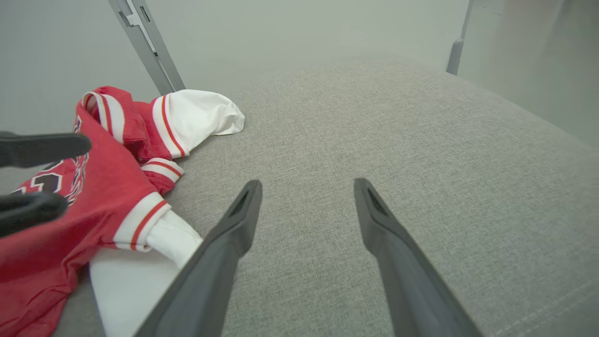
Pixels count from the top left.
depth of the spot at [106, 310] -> about 0.154 m
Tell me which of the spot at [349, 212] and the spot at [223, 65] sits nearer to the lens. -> the spot at [349, 212]
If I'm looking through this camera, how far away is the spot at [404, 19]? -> about 0.731 m
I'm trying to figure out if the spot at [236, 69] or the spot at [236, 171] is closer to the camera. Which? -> the spot at [236, 171]
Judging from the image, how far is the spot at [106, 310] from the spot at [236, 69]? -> about 0.685 m
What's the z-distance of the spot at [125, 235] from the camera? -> about 0.142 m
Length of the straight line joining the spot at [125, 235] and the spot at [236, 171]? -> about 0.106 m
